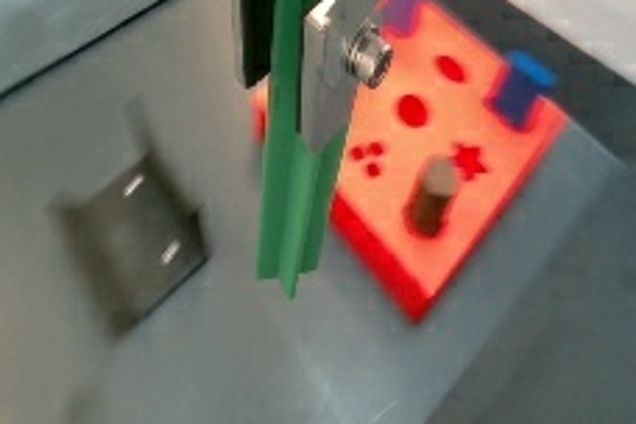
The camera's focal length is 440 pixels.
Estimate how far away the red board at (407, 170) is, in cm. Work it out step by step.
Physical span ≈ 23.5 cm
Opposite edges: (352, 245), (494, 55)
Span in pixels = √((494 − 352)² + (245 − 55)²) = 237 px
Depth = focal length × physical span / span in pixels = 440 × 23.5 / 237 = 43.6 cm
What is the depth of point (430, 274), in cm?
37.1
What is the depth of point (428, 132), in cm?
43.7
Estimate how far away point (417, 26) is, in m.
0.504
